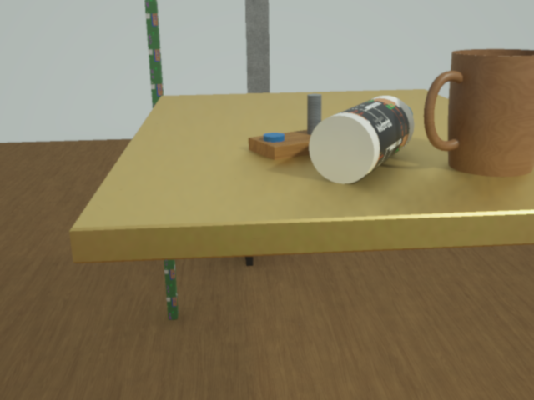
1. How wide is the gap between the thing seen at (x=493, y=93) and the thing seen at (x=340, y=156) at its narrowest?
about 1.2in
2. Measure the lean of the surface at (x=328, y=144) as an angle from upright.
about 0 degrees
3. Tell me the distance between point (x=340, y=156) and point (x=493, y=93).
about 6.0in
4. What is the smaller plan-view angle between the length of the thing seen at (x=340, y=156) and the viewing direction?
about 28 degrees
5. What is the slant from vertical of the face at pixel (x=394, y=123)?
about 27 degrees
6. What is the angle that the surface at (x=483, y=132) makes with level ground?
about 87 degrees
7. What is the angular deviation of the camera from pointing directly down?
about 72 degrees
